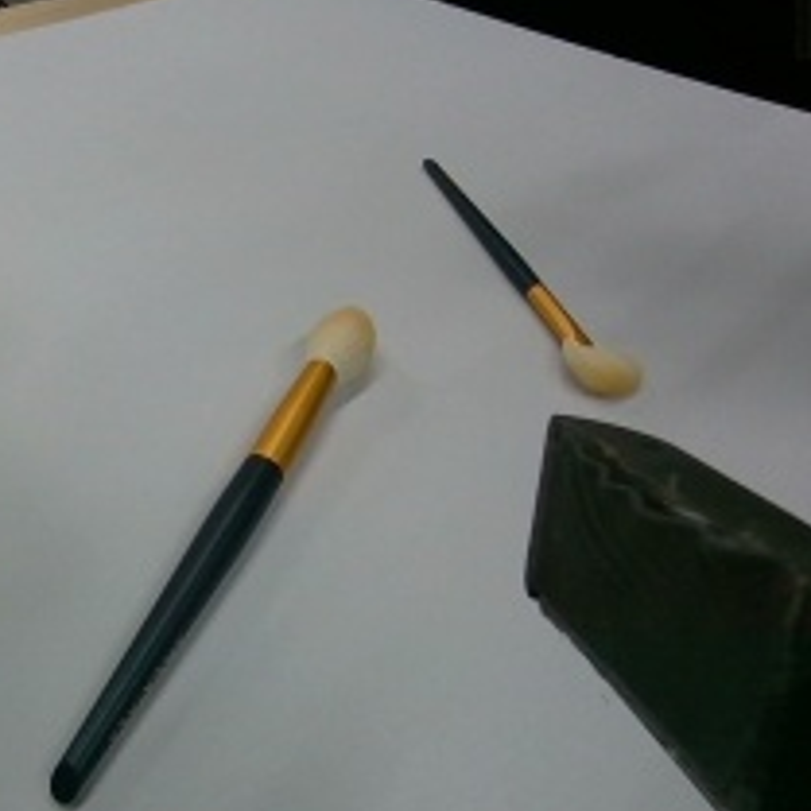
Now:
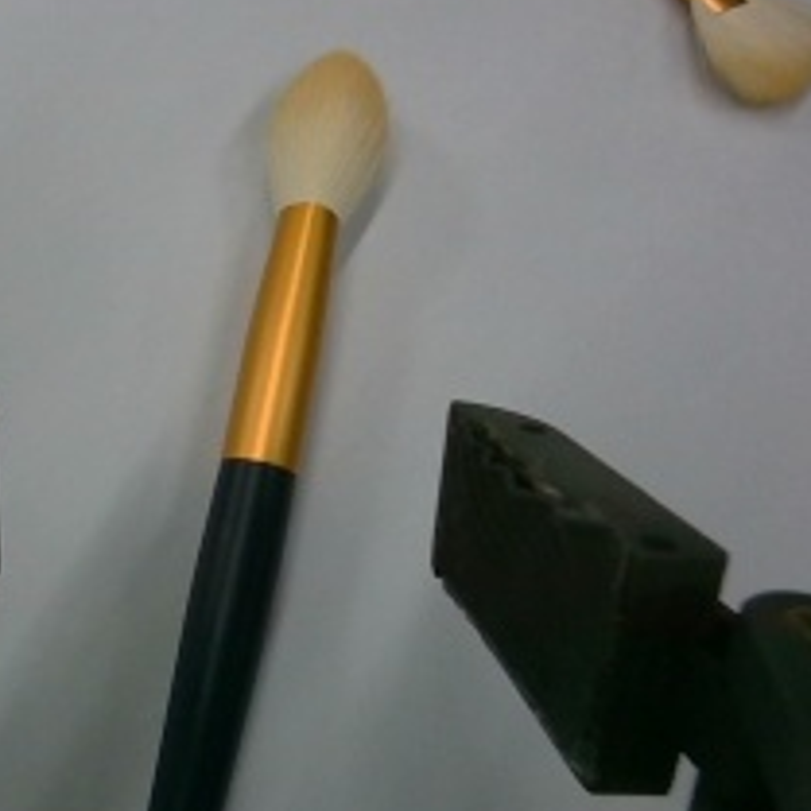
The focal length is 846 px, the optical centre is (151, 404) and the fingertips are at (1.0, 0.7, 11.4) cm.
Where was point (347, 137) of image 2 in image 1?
[350, 336]
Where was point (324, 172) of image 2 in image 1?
[334, 349]
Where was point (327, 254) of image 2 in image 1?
[326, 388]
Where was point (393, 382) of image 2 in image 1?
[351, 475]
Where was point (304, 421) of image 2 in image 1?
[296, 453]
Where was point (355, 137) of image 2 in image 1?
[354, 339]
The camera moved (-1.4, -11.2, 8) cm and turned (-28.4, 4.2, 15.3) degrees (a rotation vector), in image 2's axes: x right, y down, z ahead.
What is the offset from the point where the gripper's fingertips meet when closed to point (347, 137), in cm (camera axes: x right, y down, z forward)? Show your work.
Same point in image 1: (350, 336)
Lens distortion: small
Without the rotation = (350, 336) rotated by (28.4, -4.2, -15.3) degrees = (225, -191)
Shift in y = -191 - 137 = -328 px
Pixels from centre = -191 - 404 = -595 px
Depth = (focal length * move down - pixels from centre * move ahead) / shift = (846 * (-11.2) - (-595) * 8) / (-328) = (-9475.2 - (-4760)) / (-328) = -4715.2 / (-328) = 14.4 cm
Right of the camera = (x - centre x) * depth / focal length = (347 - 151) * 14.4 / 846 = 3.3 cm
Down from the camera = (y - centre y) * depth / focal length = (137 - 404) * 14.4 / 846 = -4.5 cm
Offset = (right, down, depth) - fingertips = (3.3, -4.5, 14.4) - (1.0, 0.7, 11.4) = (2.3, -5.2, 3.0) cm
Between the fingers? no
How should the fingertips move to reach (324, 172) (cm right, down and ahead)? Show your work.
Same point in image 1: (334, 349)
Lens distortion: small
Without the rotation = (334, 349) rotated by (28.4, -4.2, -15.3) degrees = (210, -168)
Shift in y = -168 - 172 = -340 px
Pixels from centre = -168 - 404 = -572 px
Depth = (focal length * move down - pixels from centre * move ahead) / shift = (846 * (-11.2) - (-572) * 8) / (-340) = (-9475.2 - (-4576)) / (-340) = -4899.2 / (-340) = 14.4 cm
Right of the camera = (x - centre x) * depth / focal length = (324 - 151) * 14.4 / 846 = 2.9 cm
Down from the camera = (y - centre y) * depth / focal length = (172 - 404) * 14.4 / 846 = -3.9 cm
Offset = (right, down, depth) - fingertips = (2.9, -3.9, 14.4) - (1.0, 0.7, 11.4) = (1.9, -4.6, 3.0) cm
Between the fingers? no
